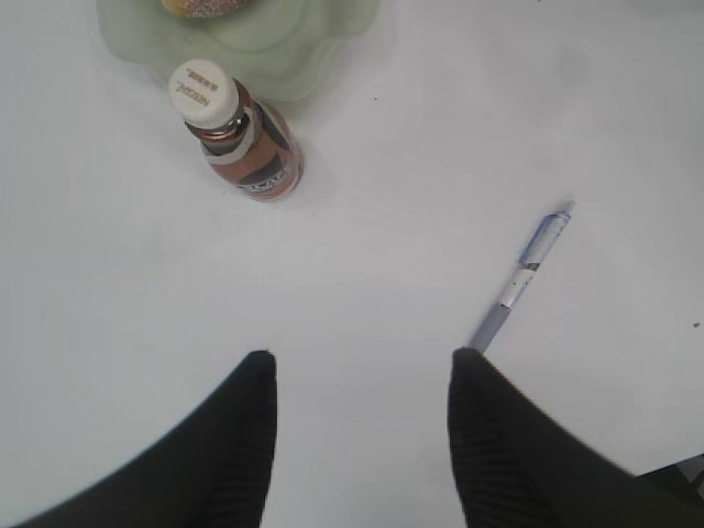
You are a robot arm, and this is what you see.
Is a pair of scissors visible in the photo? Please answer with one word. No
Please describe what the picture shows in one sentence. The picture shows a white surface holding a brown bottle with a white cap, a pen, and part of a pale green dish, with dark gripper fingers at the lower edge.
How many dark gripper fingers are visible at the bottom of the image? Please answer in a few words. Two gripper fingers
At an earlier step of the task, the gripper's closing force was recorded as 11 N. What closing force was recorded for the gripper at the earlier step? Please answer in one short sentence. The recorded closing force was 11 N.
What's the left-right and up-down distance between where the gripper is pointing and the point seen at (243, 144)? Left by 3 in / up by 1 in
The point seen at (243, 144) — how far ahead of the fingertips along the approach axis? 8 in
